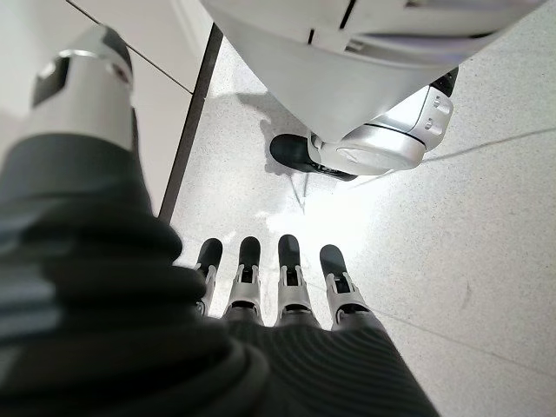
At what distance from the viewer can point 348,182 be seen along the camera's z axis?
0.571 m

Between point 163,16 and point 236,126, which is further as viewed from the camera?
point 236,126

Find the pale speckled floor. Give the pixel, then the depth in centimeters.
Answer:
(486, 226), 54.0 centimeters

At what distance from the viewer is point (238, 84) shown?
1.973 ft

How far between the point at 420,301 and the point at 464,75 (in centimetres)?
44.8

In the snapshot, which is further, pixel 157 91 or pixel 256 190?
pixel 256 190

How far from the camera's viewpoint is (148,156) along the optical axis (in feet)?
1.525

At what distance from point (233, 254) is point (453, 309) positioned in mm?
453

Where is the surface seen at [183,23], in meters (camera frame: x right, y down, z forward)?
(-0.121, -0.271, 0.444)

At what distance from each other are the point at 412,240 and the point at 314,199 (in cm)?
20.6

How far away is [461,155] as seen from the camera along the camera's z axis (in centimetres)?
54.0

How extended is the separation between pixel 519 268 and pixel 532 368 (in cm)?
19.9

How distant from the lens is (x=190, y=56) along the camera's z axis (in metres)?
0.490

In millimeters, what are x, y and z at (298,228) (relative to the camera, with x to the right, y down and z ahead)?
(84, 75, 587)

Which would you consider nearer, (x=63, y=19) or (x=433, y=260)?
(x=63, y=19)

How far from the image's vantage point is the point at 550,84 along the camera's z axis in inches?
20.37

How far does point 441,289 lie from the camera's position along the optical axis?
553 mm

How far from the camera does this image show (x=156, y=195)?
526mm
